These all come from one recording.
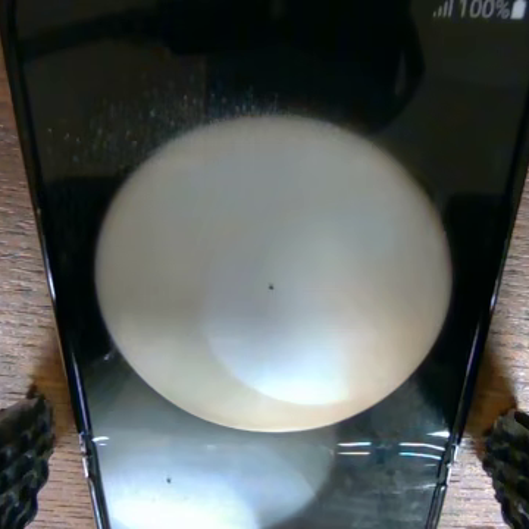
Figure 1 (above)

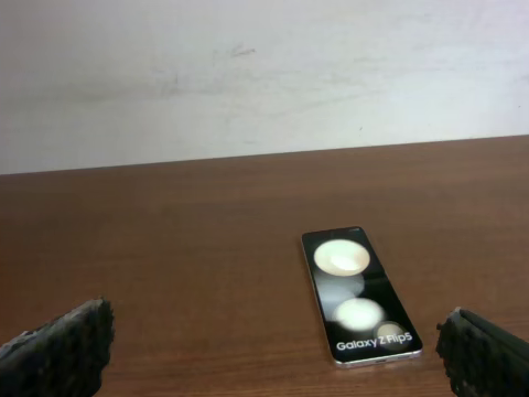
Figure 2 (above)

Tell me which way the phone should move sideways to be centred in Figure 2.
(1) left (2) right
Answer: (1) left
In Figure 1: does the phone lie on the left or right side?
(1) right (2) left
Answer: (1) right
